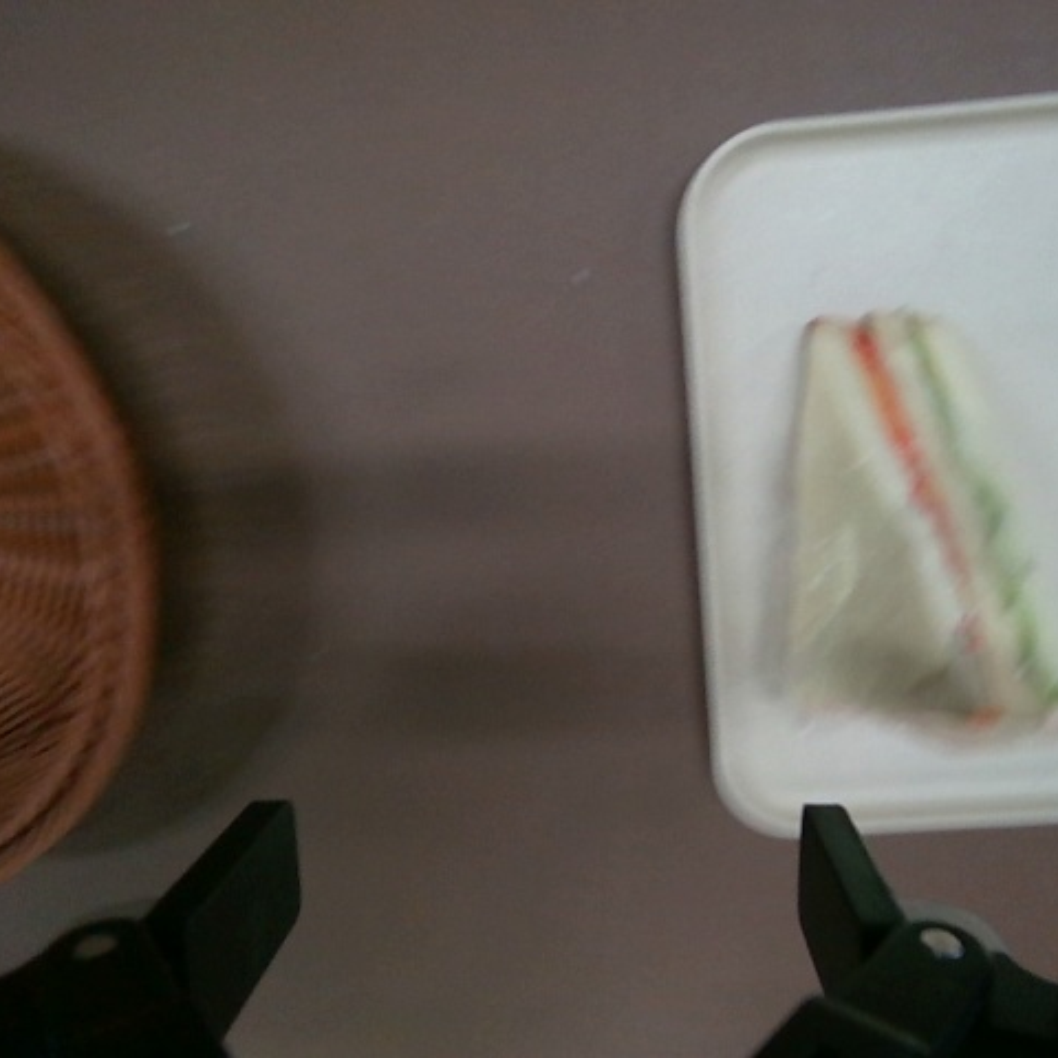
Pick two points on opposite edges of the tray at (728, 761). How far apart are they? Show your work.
Actual span ≈ 27.3 cm
Edge pixels: (994, 101), (1031, 823)
Span in the image = √((1031 − 994)² + (823 − 101)²) = 723 px
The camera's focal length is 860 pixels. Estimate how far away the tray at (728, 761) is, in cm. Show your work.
Distance = focal length × actual span ÷ span in the image = 860 × 27.3 ÷ 723 = 32.5 cm
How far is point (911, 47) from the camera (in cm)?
28.3
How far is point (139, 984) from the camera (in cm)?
9.5
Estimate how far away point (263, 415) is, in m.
0.324
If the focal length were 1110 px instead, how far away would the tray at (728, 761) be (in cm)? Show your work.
Distance = focal length × actual span ÷ span in the image = 1110 × 27.3 ÷ 723 = 41.9 cm
